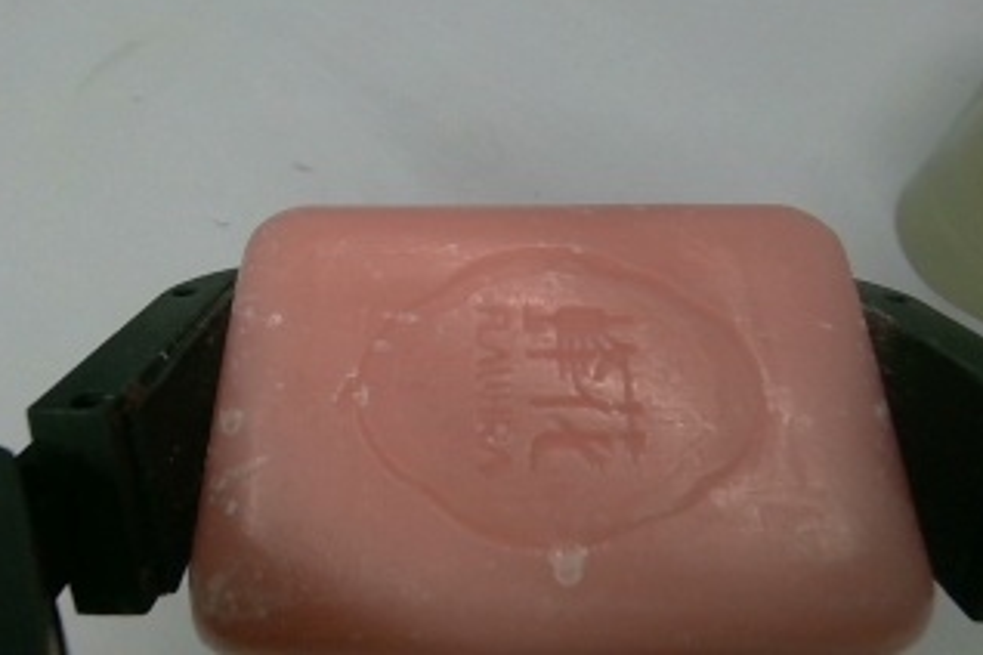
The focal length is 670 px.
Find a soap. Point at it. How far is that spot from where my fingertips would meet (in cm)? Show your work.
Where the fingertips would meet: at (525, 323), depth ≈ 11.2 cm
Soap: at (551, 446), depth ≈ 6.7 cm
Forward = object depth - fingertip depth = 6.7 - 11.2 = -4.5 cm
Right of the fingertips ≈ -0.1 cm
Down from the fingertips ≈ 1.0 cm
Distance = sqrt(forward^2 + right^2 + down^2) = sqrt((-4.5)^2 + (-0.1)^2 + 1.0^2) = 4.6 cm
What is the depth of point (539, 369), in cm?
7.0
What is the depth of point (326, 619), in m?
0.061
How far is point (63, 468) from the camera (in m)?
0.063
